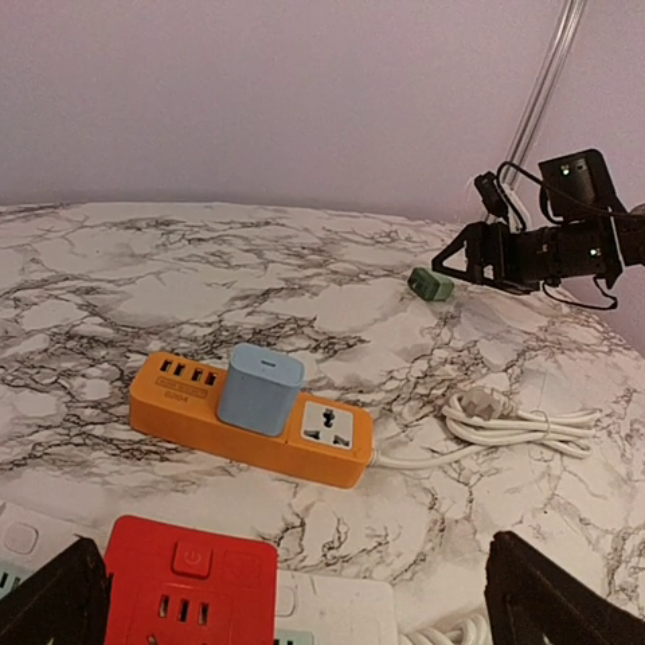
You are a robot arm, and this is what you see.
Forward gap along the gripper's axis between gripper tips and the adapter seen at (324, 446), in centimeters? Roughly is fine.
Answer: The adapter seen at (324, 446) is 16 centimeters ahead.
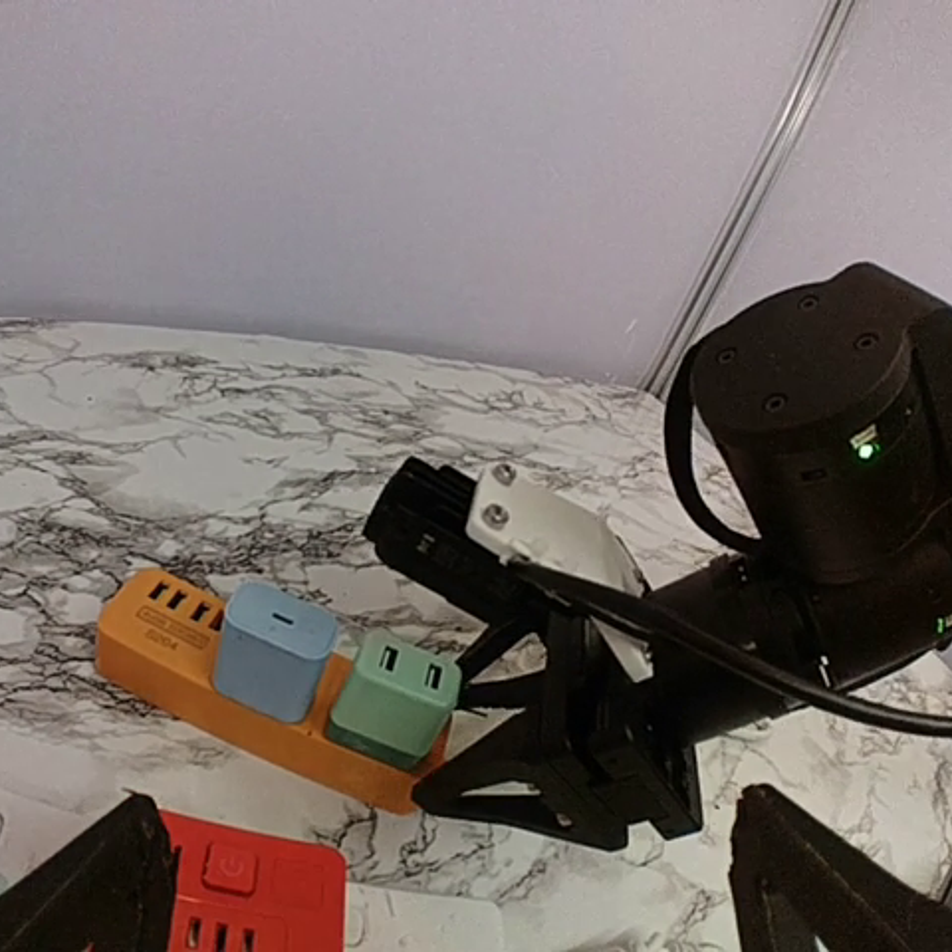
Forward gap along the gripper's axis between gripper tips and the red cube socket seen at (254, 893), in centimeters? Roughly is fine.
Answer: The red cube socket seen at (254, 893) is 2 centimeters ahead.
